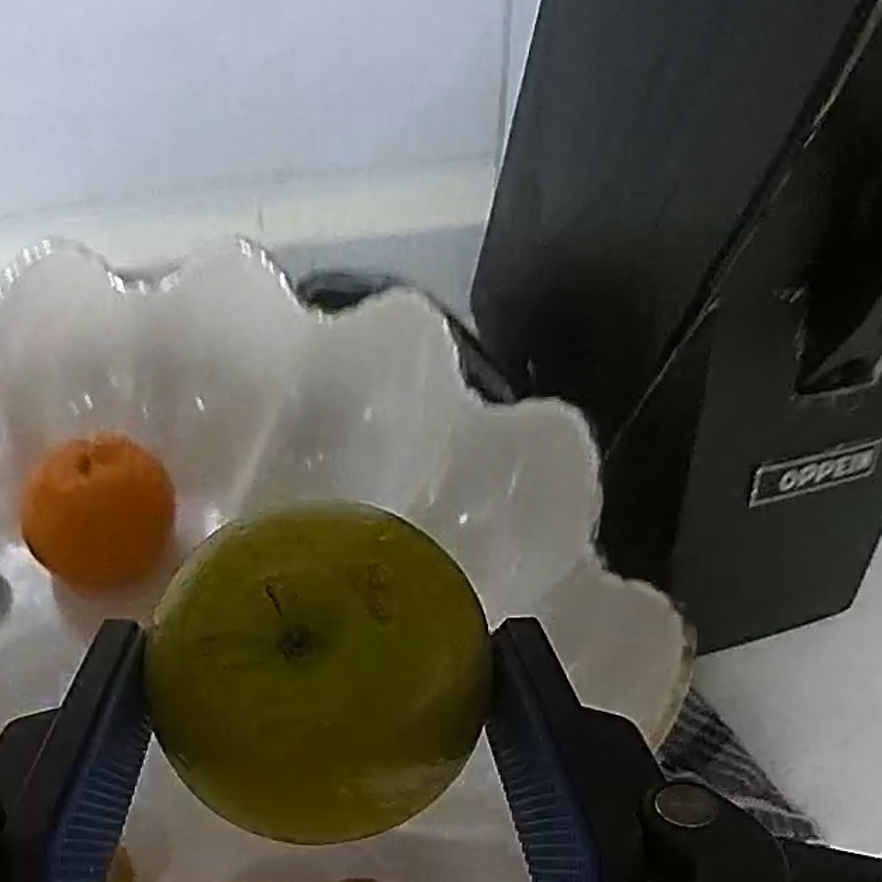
(1) The green-yellow fruit at [318, 644] — how wide is it in reality?
Solution: 0.044 metres
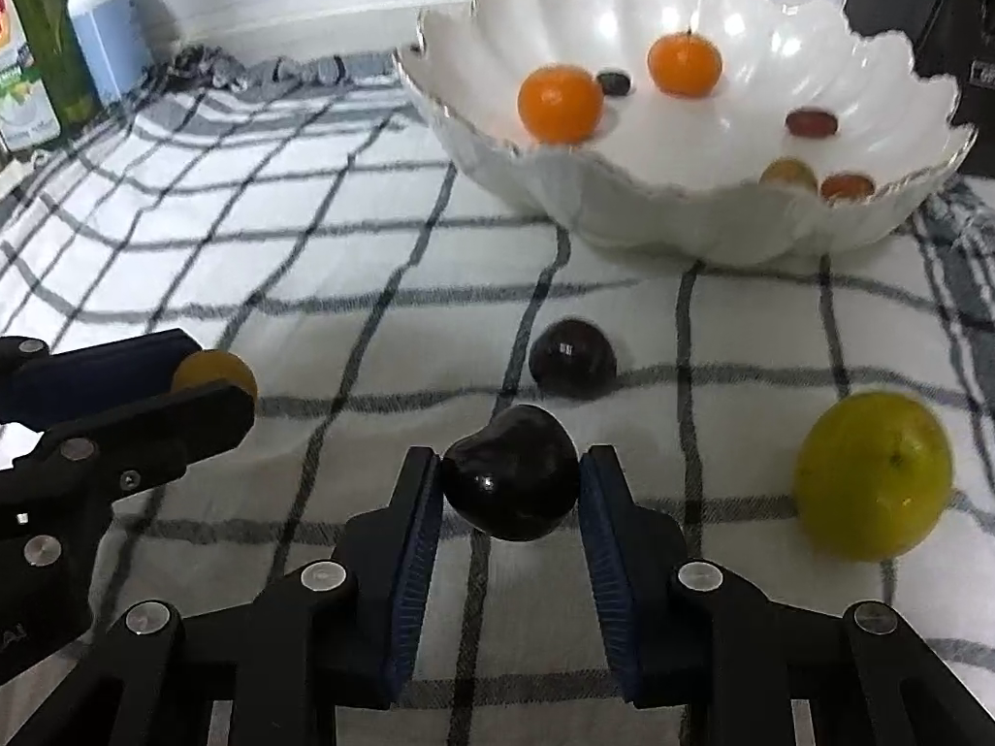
(2) The dark fruit at [509, 476] — how wide is it in reality?
Solution: 0.028 metres
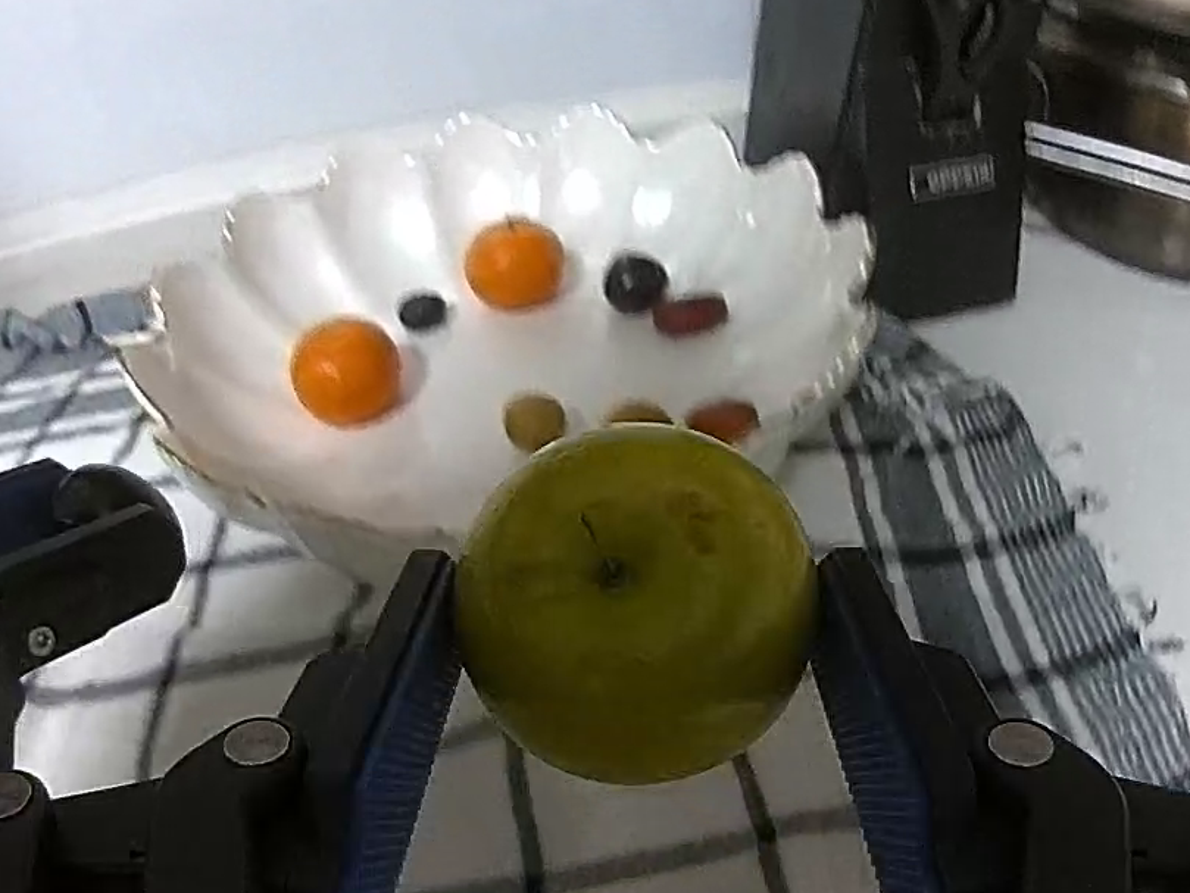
(3) The green apple — how wide is it in reality?
Solution: 0.043 metres
